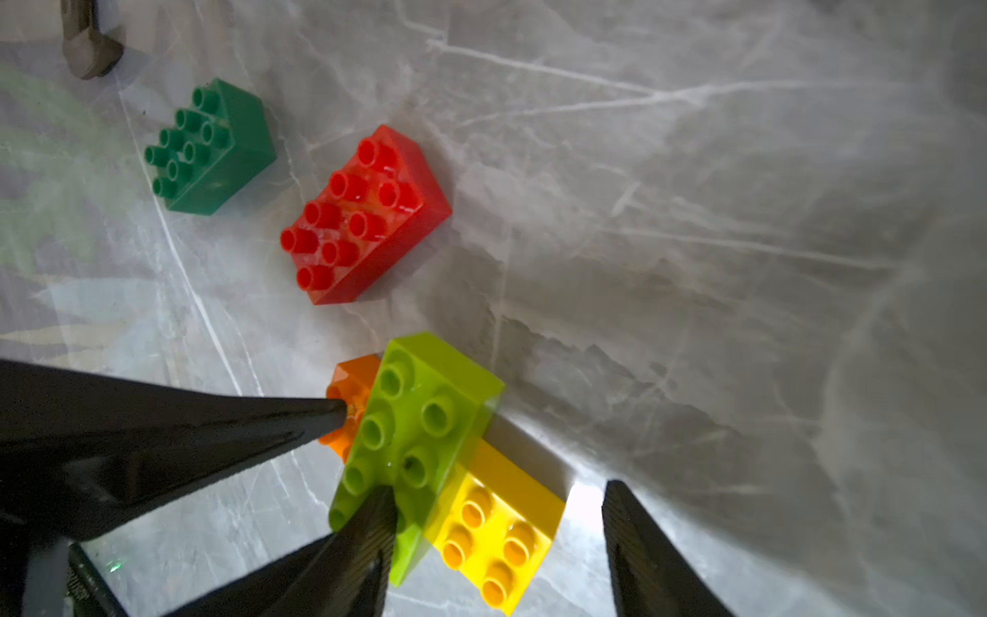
end effector line-up move for the orange brick at pixel <355, 376> - left 2 inches, up 0 inches
Image up/down needed from the gripper axis for the lime brick at pixel <422, 422> - up
the lime brick at pixel <422, 422> depth estimate - 4 inches
